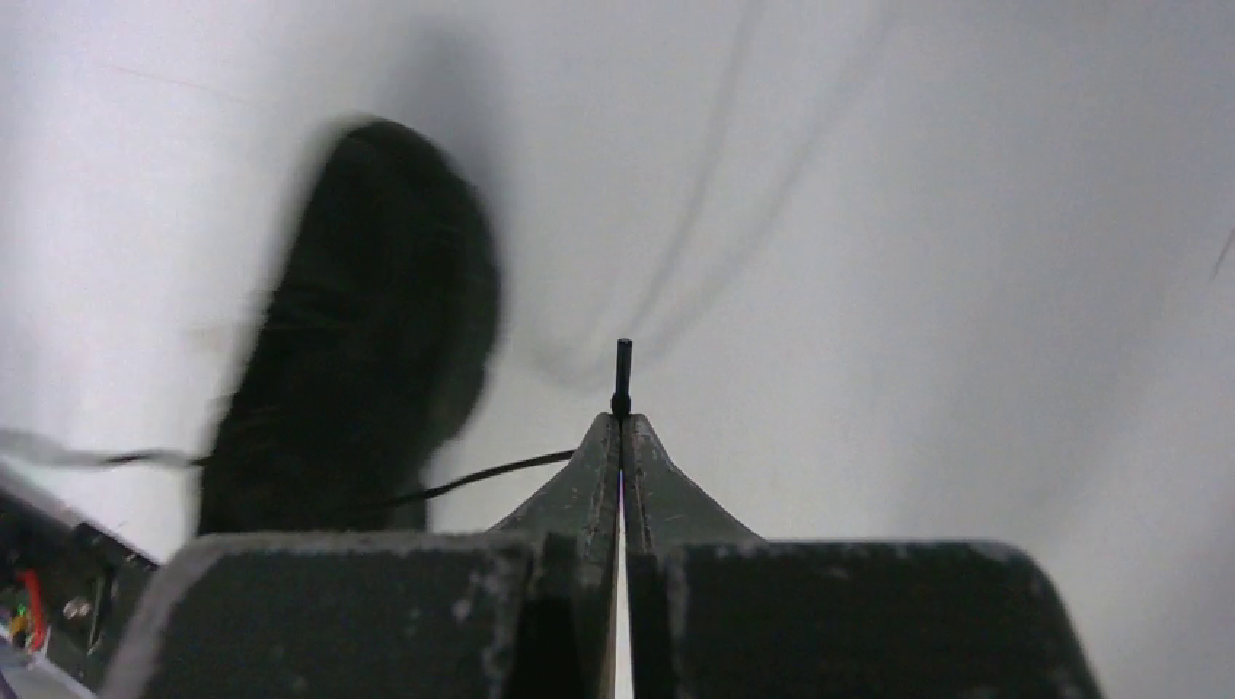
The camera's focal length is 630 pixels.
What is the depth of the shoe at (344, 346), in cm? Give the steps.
True size ≈ 10.4 cm
Edges: (265, 316), (477, 399)
Apparent size = √((477 − 265)² + (399 − 316)²) = 228 px
Depth = focal length × true size / apparent size = 630 × 10.4 / 228 = 28.7 cm
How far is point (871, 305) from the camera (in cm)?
27.4
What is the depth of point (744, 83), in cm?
27.9
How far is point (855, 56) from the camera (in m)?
0.27
